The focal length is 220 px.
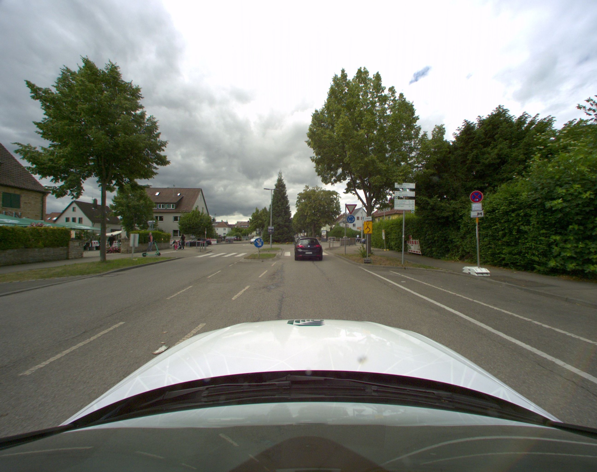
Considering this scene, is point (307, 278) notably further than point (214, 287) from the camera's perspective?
Yes

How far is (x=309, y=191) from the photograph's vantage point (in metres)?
59.4

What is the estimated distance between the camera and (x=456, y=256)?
1189 centimetres

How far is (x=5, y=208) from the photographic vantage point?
2165 centimetres

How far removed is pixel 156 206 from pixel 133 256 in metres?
36.6

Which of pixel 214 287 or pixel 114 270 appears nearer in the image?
pixel 214 287

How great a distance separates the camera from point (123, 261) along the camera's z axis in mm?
12986

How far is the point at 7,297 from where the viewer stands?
609 centimetres

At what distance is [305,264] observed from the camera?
38.5 feet

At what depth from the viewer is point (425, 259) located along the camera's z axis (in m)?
12.3

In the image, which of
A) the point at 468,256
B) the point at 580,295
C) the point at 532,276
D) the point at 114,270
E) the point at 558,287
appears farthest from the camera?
the point at 468,256

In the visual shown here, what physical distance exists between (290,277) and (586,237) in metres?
8.81

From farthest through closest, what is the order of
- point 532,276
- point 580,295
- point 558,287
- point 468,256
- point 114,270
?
1. point 468,256
2. point 114,270
3. point 532,276
4. point 558,287
5. point 580,295

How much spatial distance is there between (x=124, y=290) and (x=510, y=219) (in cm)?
1335

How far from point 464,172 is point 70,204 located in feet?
223

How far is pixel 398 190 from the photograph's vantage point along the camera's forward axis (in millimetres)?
11026

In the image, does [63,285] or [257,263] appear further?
[257,263]

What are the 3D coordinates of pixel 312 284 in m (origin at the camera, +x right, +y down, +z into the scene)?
(0.32, 1.52, 6.92)

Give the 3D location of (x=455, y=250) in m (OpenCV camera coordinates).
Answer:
(8.31, 0.86, 12.14)

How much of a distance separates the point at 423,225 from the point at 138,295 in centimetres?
1455

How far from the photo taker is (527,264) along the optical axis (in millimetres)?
8142

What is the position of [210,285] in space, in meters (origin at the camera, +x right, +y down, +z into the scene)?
(-2.87, 1.57, 6.98)

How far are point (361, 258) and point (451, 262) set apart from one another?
14.5ft
